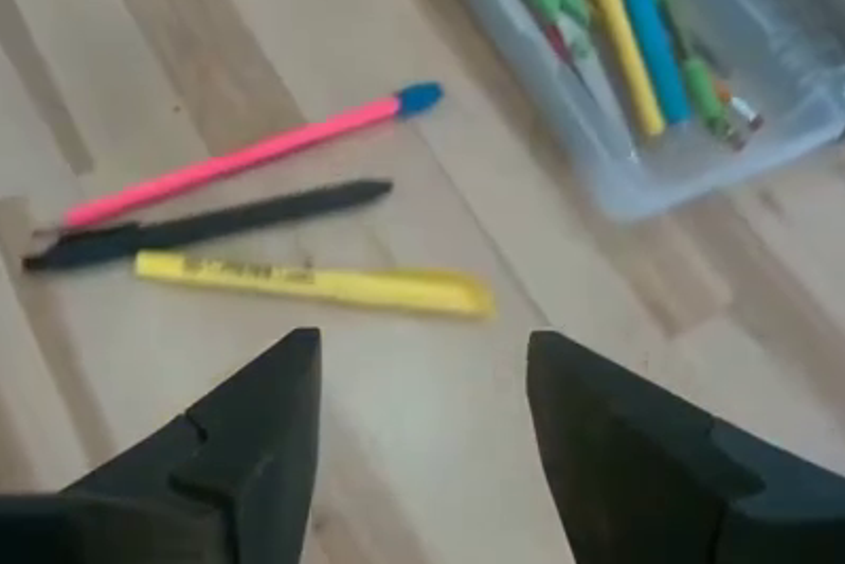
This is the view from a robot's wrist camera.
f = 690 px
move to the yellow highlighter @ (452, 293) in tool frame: right: 23 millimeters; down: 59 millimeters; forward: 148 millimeters
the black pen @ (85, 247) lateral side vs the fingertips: left
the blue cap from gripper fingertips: 222 millimeters
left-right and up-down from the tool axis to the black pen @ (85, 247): left: 112 millimeters; down: 36 millimeters
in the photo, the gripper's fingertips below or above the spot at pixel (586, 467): above
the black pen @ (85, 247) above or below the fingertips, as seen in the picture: above
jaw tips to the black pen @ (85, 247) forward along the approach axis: 138 millimeters
